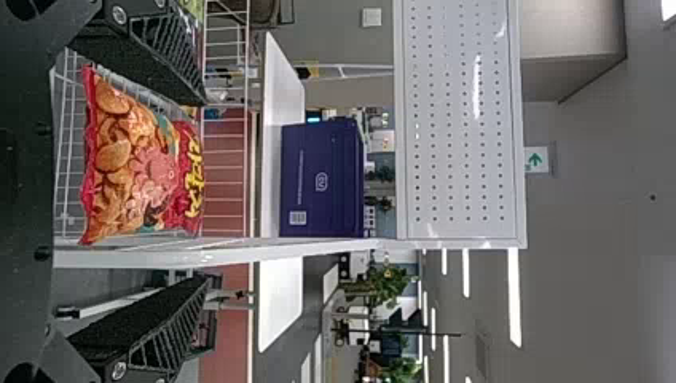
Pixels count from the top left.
Input: Is pixel (x=581, y=308) set back farther from the camera than the box near (x=322, y=174)? Write 1 for yes and 0 for no.
Output: 1
Input: Pick the farther one: pixel (x=558, y=288) or pixel (x=555, y=58).
Output: Looks like pixel (x=558, y=288).
Input: If I'm looking through this camera, how far away is pixel (x=558, y=205)?
Output: I'd estimate 2.88 meters.
Input: Work out how far the box near (x=322, y=174) is from pixel (x=558, y=205).
Output: Straight line: 2.39 meters.
Input: Is the gap between the camera and pixel (x=601, y=350) smaller than 1.5 meters? Write 1 for yes and 0 for no.
Output: 0
Input: Identify the one closer to the camera: pixel (x=630, y=34) or pixel (x=495, y=42).
Output: Pixel (x=495, y=42) is closest.
Input: Any idea how far pixel (x=495, y=42) is from pixel (x=555, y=58)?
Output: 2.00 meters or so.
